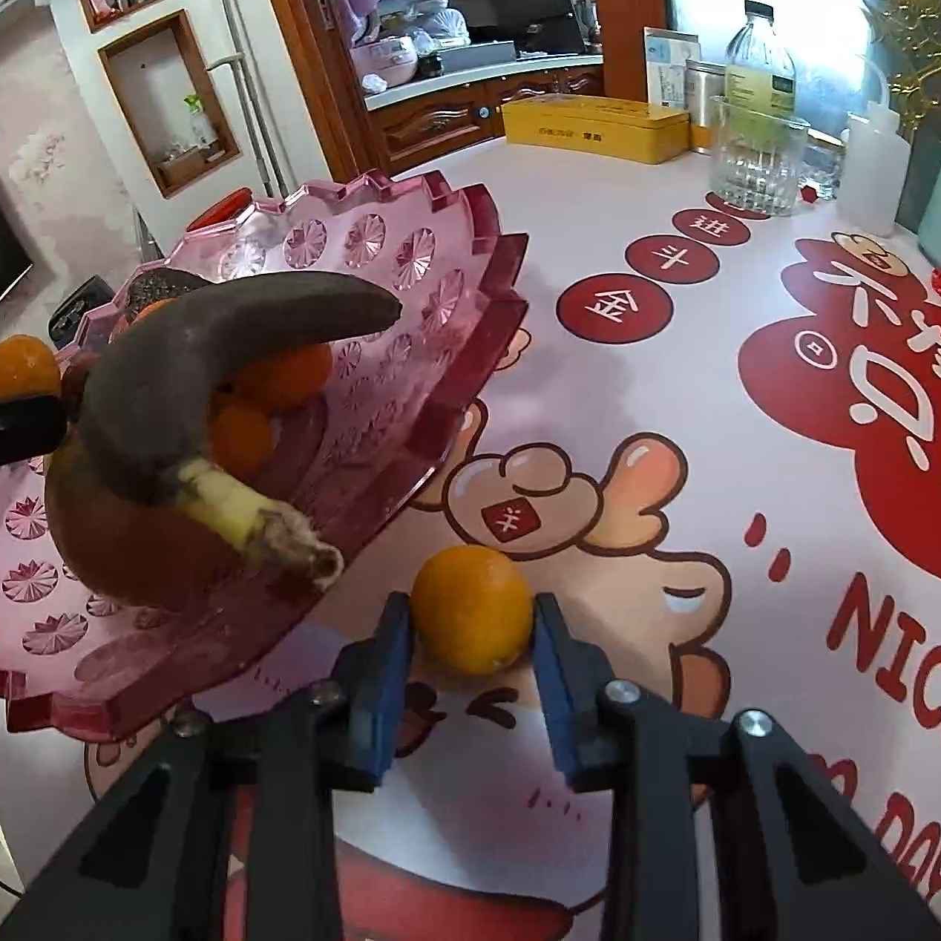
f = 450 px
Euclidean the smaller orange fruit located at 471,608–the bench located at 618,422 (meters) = 0.095
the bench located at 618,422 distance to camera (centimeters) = 16.2
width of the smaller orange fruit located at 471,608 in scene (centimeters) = 3.1
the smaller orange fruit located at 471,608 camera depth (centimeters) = 10.6
